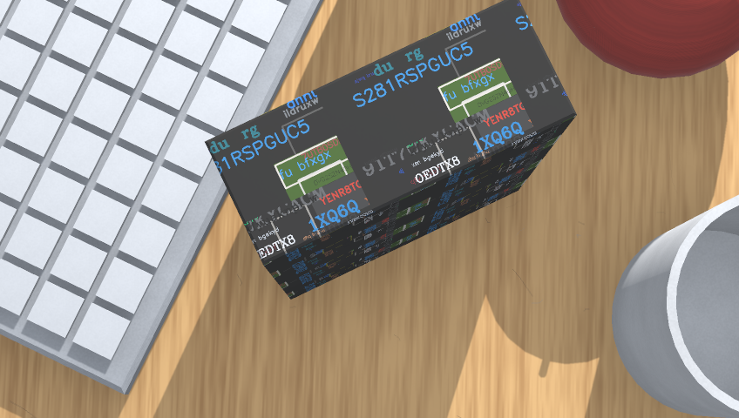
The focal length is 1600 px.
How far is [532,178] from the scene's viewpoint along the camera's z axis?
61.9cm

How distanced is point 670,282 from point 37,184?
0.800 ft

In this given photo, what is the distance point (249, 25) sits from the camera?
23.94 inches

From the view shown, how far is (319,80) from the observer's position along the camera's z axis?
623 mm

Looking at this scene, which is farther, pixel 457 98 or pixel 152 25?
pixel 152 25

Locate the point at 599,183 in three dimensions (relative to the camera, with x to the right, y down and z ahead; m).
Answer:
(0.089, -0.010, 0.619)

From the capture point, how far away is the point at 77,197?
0.600m

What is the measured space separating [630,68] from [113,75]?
0.193 metres

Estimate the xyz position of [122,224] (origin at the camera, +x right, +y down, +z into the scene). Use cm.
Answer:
(-9.2, 0.6, 60.0)

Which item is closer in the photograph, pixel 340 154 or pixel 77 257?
pixel 340 154

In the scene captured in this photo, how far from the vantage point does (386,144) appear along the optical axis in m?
0.446

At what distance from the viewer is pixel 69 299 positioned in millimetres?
596

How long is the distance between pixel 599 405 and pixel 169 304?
0.548 feet

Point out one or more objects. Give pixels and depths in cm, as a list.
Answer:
- box (395, 147): 44.6 cm

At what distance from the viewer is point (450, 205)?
53.8 centimetres

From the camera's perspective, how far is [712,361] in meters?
0.607

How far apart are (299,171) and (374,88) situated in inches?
1.24
